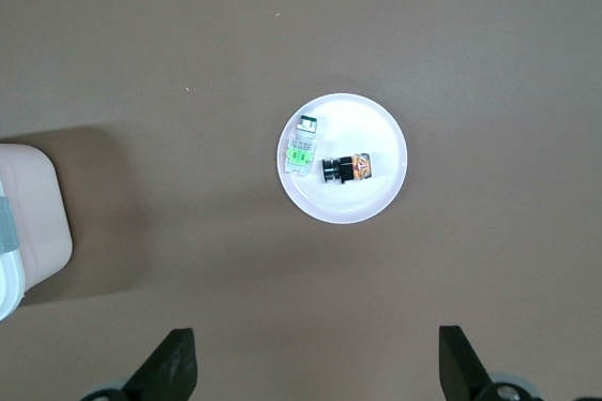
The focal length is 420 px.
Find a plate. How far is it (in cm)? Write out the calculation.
Location: (355, 125)
Edge pixels: (276, 158), (406, 158)
Apparent size = 406 − 276 = 130 px
Physical size ≈ 18.4 cm
Distance from the camera = focal length × physical size / apparent size = 420 × 18.4 / 130 = 59.4 cm
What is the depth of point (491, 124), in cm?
59.3
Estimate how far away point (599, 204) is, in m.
0.604
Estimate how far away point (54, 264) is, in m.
0.577
